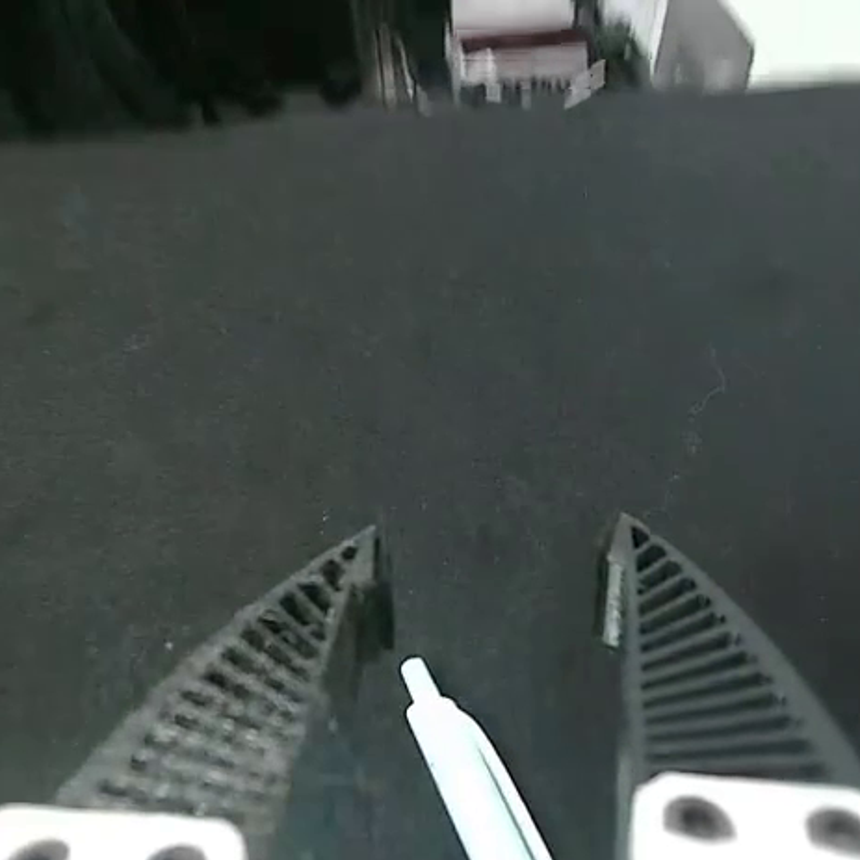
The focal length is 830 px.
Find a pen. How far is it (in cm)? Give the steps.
Position in the image: (463, 762)
Edge pixels: (441, 797), (504, 766)
Apparent size = √((504 − 441)² + (797 − 766)²) = 70 px
True size ≈ 1.5 cm
Distance from the camera = focal length × true size ÷ apparent size = 830 × 1.5 ÷ 70 = 17.8 cm
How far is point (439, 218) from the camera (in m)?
0.297
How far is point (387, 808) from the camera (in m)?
0.180
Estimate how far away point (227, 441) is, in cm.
24.1
